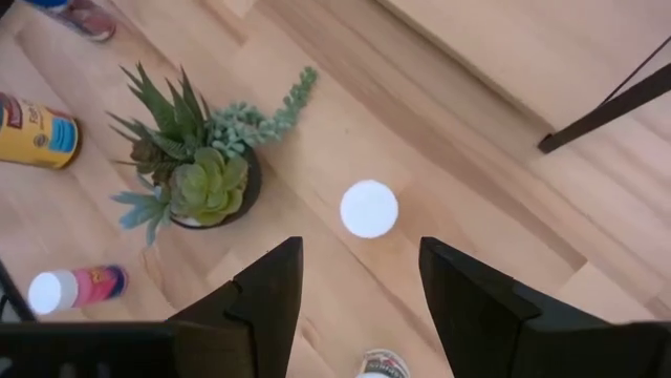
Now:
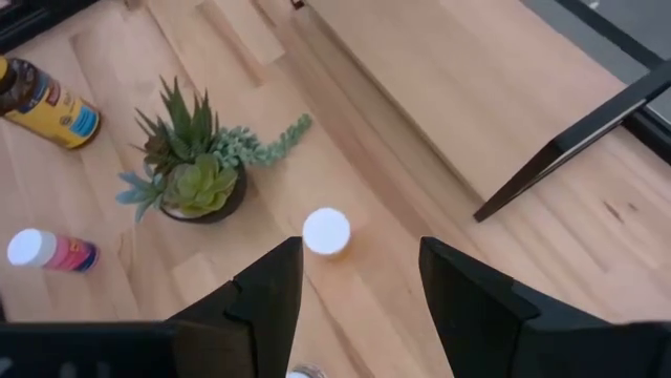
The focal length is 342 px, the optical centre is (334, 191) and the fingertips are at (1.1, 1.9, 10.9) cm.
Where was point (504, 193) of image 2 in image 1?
[585, 124]
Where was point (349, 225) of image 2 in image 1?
[396, 197]
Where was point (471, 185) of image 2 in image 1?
[542, 118]
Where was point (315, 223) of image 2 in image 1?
[352, 200]
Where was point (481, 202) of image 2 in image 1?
[550, 130]
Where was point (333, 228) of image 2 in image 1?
[376, 203]
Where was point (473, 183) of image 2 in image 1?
[545, 116]
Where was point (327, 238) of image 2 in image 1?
[370, 218]
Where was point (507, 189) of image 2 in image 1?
[589, 120]
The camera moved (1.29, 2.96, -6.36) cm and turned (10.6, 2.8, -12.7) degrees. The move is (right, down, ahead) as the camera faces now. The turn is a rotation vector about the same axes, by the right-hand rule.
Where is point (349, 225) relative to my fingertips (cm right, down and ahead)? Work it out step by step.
Match in image 1: (396, 197)
Lens distortion: small
Without the rotation = (396, 197) rotated by (-10.6, -2.8, 12.7) degrees = (370, 272)
Disparity in y = 272 - 225 = 47 px
Pixels from centre = 272 - 191 = 81 px
Depth = (focal length × move down - pixels from centre × move ahead) / disparity = (342 × 2.96 - 81 × (-6.36)) / 47 = (1012.32 - (-515.16)) / 47 = 1527.48 / 47 = 32.5 cm
Right of the camera = (x - centre x) × depth / focal length = (349 - 334) × 32.5 / 342 = 1.4 cm
Down from the camera = (y - centre y) × depth / focal length = (225 - 191) × 32.5 / 342 = 3.2 cm
From the fingertips = (right, down, depth) - fingertips = (1.4, 3.2, 32.5) - (1.1, 1.9, 10.9) = (0.3, 1.3, 21.6) cm
Would closing now pinch that exact spot? no
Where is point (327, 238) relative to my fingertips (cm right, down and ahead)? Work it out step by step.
Match in image 1: (370, 218)
Lens distortion: small
Without the rotation = (370, 218) rotated by (-10.6, -2.8, 12.7) degrees = (340, 288)
Disparity in y = 288 - 238 = 50 px
Pixels from centre = 288 - 191 = 97 px
Depth = (focal length × move down - pixels from centre × move ahead) / disparity = (342 × 2.96 - 97 × (-6.36)) / 50 = (1012.32 - (-616.92)) / 50 = 1629.24 / 50 = 32.6 cm
Right of the camera = (x - centre x) × depth / focal length = (327 - 334) × 32.6 / 342 = -0.7 cm
Down from the camera = (y - centre y) × depth / focal length = (238 - 191) × 32.6 / 342 = 4.5 cm
From the fingertips = (right, down, depth) - fingertips = (-0.7, 4.5, 32.6) - (1.1, 1.9, 10.9) = (-1.8, 2.6, 21.7) cm
Would closing now pinch that exact spot? no
